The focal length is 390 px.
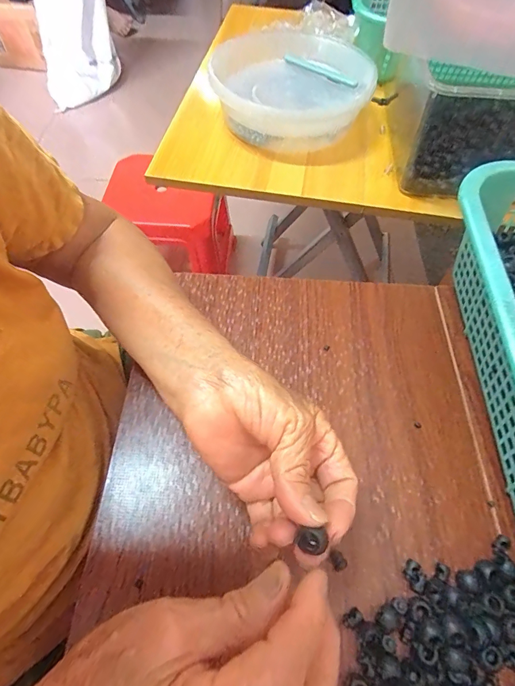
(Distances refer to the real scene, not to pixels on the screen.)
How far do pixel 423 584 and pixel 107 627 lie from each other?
194 millimetres

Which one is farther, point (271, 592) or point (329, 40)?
point (329, 40)

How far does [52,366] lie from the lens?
26.2cm

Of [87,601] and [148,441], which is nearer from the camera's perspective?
[87,601]

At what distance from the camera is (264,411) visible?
216mm

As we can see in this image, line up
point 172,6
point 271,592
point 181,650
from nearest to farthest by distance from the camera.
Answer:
point 181,650
point 271,592
point 172,6

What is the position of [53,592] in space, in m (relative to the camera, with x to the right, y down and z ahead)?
(-0.149, 0.181, 0.283)

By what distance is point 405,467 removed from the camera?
302 millimetres

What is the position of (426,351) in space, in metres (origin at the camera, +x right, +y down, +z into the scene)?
(0.154, 0.008, 0.357)

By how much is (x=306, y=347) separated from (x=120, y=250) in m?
0.179

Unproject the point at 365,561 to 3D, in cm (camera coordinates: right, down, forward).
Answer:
(7.5, 15.1, 27.0)

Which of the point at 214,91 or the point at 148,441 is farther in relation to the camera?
the point at 214,91

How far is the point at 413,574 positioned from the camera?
10.11 inches

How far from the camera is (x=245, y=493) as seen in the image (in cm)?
24.1

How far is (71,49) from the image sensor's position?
1476mm

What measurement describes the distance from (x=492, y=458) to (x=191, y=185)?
0.466 m

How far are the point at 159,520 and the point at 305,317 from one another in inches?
8.37

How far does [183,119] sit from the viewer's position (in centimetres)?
55.7

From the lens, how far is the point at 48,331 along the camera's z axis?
271 millimetres

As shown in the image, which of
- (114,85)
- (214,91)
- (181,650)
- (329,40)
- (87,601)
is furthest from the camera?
(114,85)

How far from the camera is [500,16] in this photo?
0.406m

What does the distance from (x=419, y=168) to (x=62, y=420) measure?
1.722 feet

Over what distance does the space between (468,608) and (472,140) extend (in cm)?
58.9
